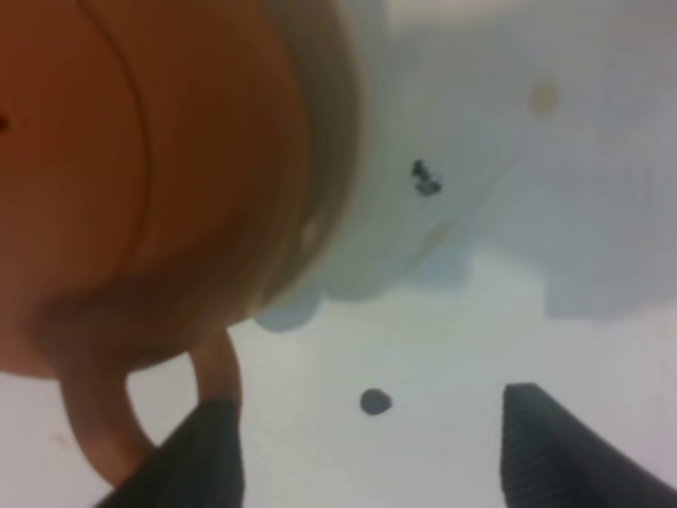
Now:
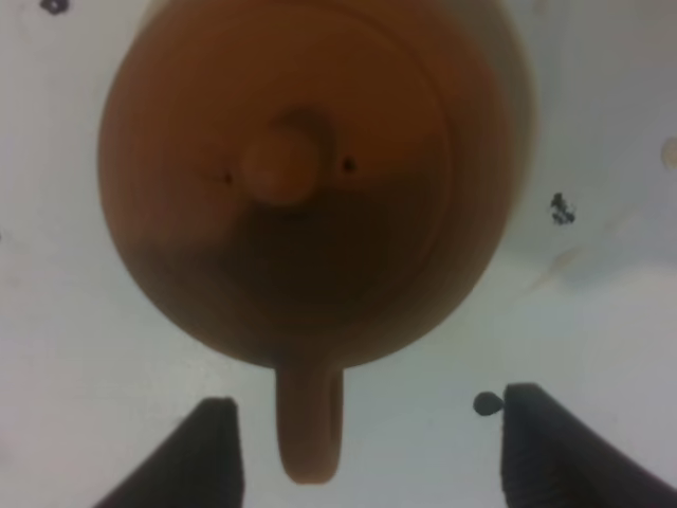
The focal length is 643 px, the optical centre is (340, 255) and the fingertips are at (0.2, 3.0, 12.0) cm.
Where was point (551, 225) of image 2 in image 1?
[416, 198]
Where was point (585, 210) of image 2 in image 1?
[451, 177]
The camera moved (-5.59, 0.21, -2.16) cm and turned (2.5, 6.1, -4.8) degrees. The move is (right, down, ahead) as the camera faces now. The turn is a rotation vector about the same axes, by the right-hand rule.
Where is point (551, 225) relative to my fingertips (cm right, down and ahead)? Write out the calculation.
In image 1: (416, 198)
Lens distortion: small
Without the rotation = (416, 198) rotated by (-2.5, -6.1, 4.8) degrees = (350, 230)
Disparity in x = 350 - 551 = -201 px
Pixels from centre = 350 - 340 = 10 px
Depth = (focal length * move right - pixels from centre * move ahead) / disparity = (643 * (-5.59) - 10 * (-2.16)) / (-201) = (-3594.37 - (-21.6)) / (-201) = -3572.77 / (-201) = 17.8 cm
Right of the camera = (x - centre x) * depth / focal length = (551 - 340) * 17.8 / 643 = 5.8 cm
Down from the camera = (y - centre y) * depth / focal length = (225 - 255) * 17.8 / 643 = -0.8 cm
Offset = (right, down, depth) - fingertips = (5.8, -0.8, 17.8) - (0.2, 3.0, 12.0) = (5.6, -3.8, 5.8) cm
Is that point where the fingertips would close? no
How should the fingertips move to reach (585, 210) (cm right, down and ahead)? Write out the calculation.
In image 1: (451, 177)
Lens distortion: small
Without the rotation = (451, 177) rotated by (-2.5, -6.1, 4.8) degrees = (386, 213)
Disparity in x = 386 - 585 = -199 px
Pixels from centre = 386 - 340 = 46 px
Depth = (focal length * move right - pixels from centre * move ahead) / disparity = (643 * (-5.59) - 46 * (-2.16)) / (-199) = (-3594.37 - (-99.36)) / (-199) = -3495.01 / (-199) = 17.6 cm
Right of the camera = (x - centre x) * depth / focal length = (585 - 340) * 17.6 / 643 = 6.7 cm
Down from the camera = (y - centre y) * depth / focal length = (210 - 255) * 17.6 / 643 = -1.2 cm
Offset = (right, down, depth) - fingertips = (6.7, -1.2, 17.6) - (0.2, 3.0, 12.0) = (6.5, -4.2, 5.6) cm
Is that point where the fingertips would close? no
